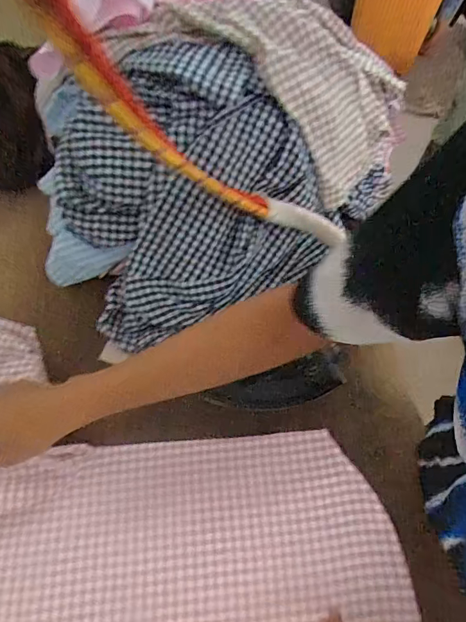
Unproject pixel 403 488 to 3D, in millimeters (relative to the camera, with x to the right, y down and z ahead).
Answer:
(233, 242, 582)

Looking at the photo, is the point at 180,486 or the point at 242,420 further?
the point at 242,420

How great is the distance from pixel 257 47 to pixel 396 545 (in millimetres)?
642

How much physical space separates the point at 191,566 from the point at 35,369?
1.053 feet

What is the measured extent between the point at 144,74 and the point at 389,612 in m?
0.695

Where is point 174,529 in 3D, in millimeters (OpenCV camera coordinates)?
(-74, 274, 533)

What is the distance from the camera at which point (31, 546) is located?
1.702 feet

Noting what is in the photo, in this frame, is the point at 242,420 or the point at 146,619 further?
the point at 242,420

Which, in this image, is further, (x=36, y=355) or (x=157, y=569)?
(x=36, y=355)

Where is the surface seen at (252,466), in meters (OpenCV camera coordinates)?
(0.026, 0.209, 0.571)

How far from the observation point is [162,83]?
1.655 ft

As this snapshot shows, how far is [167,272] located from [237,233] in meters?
0.114

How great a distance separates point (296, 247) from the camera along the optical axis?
68.7cm

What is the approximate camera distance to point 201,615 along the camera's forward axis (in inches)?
19.54

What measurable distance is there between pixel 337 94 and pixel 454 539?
0.584m

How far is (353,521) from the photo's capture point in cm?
54.6

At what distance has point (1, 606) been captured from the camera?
492 millimetres

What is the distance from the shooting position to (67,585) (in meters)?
0.504

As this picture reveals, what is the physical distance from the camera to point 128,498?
54.7cm

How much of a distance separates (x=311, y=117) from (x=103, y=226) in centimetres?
32.0

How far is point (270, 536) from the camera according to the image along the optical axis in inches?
21.05
